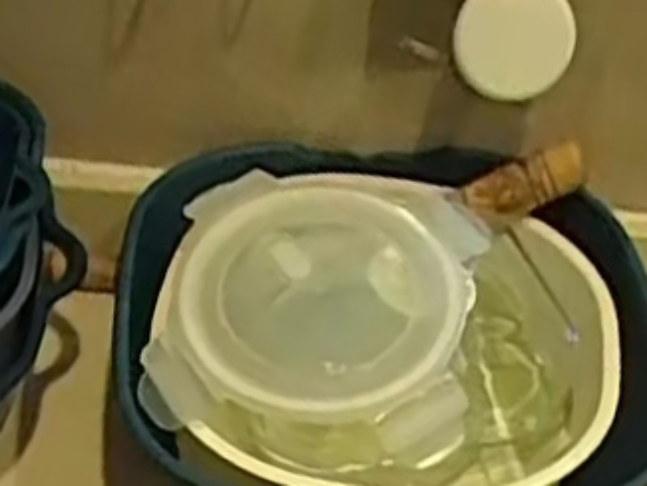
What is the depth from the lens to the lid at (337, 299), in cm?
54.3
